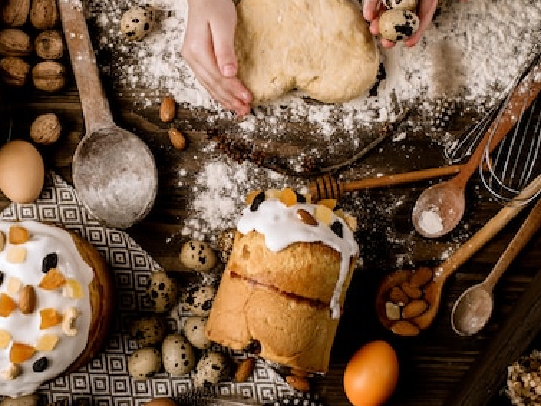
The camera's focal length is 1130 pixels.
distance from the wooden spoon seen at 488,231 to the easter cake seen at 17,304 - 41 centimetres
